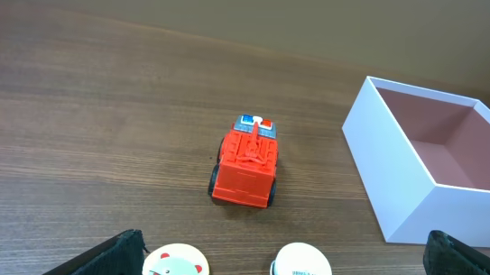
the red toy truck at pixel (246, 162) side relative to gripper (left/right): Left.
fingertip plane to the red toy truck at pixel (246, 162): 5.6 inches.
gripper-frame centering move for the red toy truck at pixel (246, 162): 1.3 inches to the left, 2.0 inches down.
